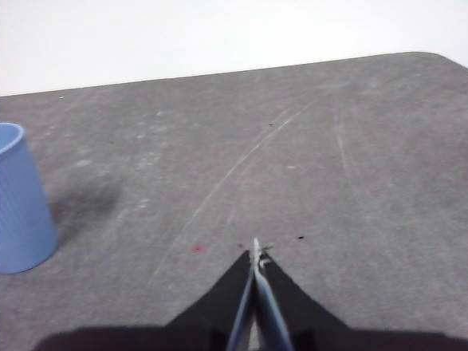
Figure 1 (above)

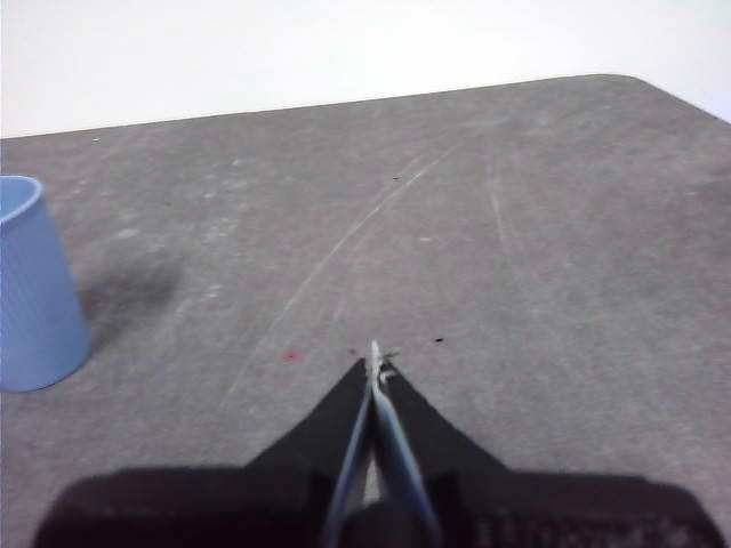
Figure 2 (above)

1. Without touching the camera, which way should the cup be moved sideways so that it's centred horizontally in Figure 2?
right
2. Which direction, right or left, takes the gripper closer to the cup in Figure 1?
left
